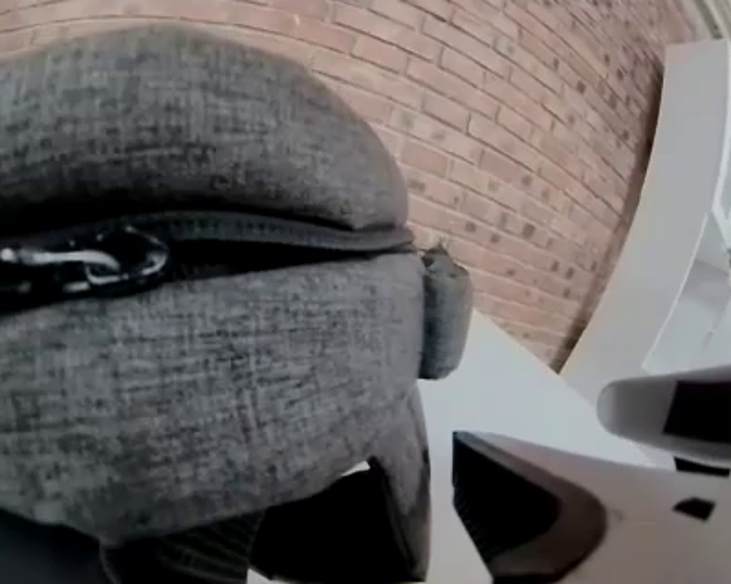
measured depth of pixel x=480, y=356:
0.40 m
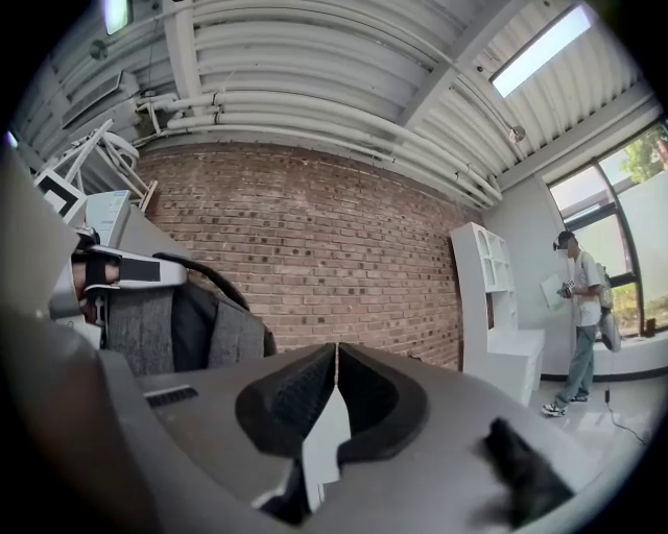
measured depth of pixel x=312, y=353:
0.09 m
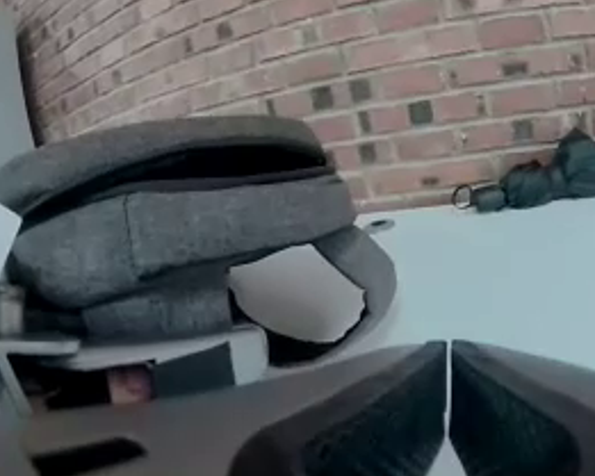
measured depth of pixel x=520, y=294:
0.30 m
